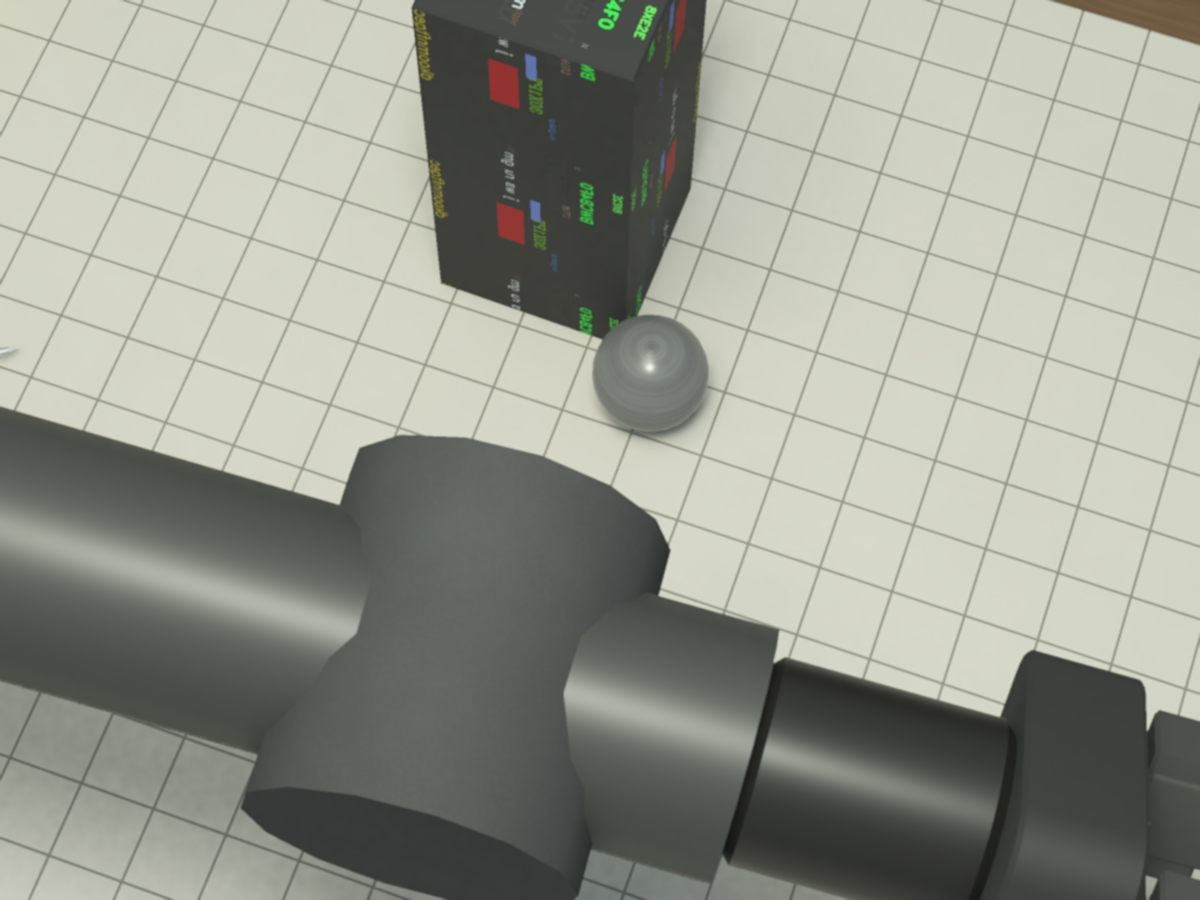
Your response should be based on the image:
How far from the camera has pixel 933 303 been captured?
897mm

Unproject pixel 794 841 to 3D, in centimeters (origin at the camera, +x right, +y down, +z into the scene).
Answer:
(4.4, 8.9, 57.9)

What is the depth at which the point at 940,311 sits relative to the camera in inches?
35.27

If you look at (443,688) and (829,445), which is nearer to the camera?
(443,688)

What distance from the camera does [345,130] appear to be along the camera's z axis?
36.33 inches

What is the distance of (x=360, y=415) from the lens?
0.878 meters

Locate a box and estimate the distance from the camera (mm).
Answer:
[558, 147], 778 mm

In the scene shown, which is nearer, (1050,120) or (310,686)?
(310,686)

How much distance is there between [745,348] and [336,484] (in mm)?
150

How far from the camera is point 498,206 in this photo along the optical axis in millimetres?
828

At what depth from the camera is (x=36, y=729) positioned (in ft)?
2.732

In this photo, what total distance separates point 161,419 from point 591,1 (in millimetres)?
237

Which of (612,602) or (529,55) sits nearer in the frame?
(612,602)

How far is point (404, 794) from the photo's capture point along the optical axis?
1.814 ft

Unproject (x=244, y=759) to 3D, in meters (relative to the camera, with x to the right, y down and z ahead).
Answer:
(-0.116, 0.101, 0.829)

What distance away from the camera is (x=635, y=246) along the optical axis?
2.735 feet

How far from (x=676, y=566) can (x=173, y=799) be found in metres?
0.183

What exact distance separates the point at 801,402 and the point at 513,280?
108 millimetres
